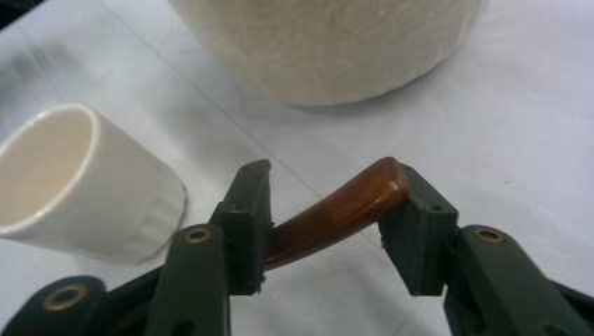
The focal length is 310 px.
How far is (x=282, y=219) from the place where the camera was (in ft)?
0.52

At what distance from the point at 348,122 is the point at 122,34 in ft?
0.87

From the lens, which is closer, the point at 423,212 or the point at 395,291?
the point at 423,212

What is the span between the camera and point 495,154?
14.2 centimetres

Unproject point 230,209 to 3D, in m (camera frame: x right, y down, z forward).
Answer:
(-0.016, 0.010, 0.075)

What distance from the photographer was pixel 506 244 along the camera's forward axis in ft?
0.21

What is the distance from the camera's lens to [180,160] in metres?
0.20

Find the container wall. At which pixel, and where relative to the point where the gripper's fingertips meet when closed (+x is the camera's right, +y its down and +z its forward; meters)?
(329, 42), offset (0.005, -0.057, 0.009)

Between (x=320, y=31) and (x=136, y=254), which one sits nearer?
(x=320, y=31)

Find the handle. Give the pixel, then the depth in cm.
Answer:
(343, 206), 8.6 cm

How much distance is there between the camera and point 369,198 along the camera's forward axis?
0.273 feet

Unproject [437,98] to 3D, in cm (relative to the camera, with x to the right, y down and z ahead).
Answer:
(7.6, -3.7, 16.4)

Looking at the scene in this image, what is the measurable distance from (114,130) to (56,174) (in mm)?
52

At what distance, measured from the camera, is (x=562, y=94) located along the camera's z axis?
14.6 cm

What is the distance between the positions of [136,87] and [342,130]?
0.19 metres

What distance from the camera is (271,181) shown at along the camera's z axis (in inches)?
6.79

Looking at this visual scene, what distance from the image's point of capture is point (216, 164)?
0.623ft

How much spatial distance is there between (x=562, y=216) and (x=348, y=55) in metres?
0.11

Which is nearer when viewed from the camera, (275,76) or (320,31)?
(320,31)

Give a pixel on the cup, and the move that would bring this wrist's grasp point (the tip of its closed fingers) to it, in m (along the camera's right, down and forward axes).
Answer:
(77, 182), offset (-0.093, -0.001, 0.004)
